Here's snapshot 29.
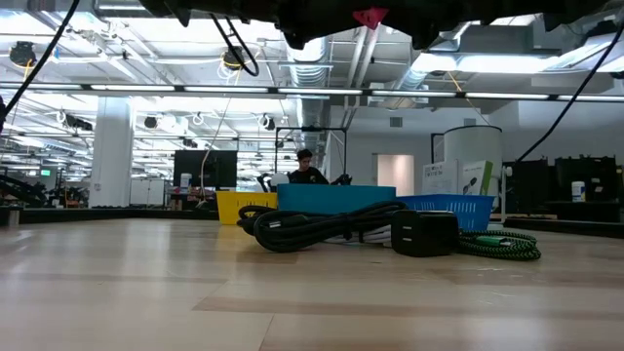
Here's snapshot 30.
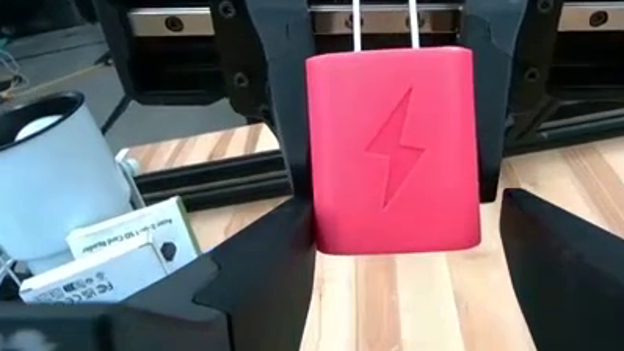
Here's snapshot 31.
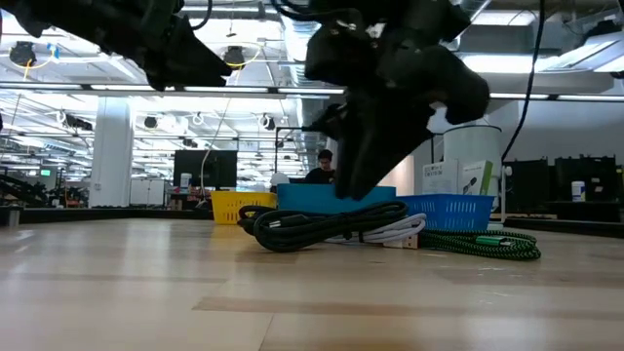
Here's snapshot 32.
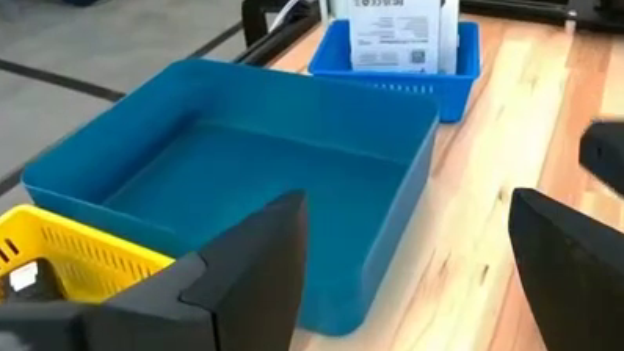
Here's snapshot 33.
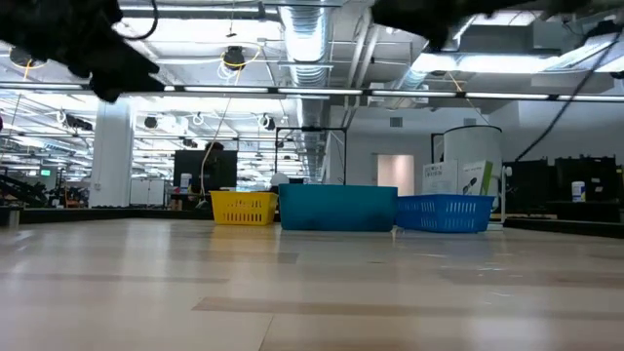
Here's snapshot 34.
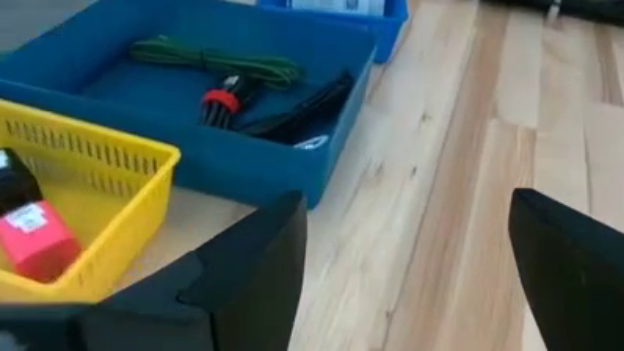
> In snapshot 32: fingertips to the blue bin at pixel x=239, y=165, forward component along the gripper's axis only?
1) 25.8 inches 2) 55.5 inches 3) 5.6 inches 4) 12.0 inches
4)
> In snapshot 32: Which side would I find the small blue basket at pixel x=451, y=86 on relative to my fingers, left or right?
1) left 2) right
2)
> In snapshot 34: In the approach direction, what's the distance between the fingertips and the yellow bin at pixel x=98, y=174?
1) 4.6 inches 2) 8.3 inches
2)
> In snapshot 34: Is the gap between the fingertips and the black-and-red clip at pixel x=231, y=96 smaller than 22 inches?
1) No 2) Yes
2)
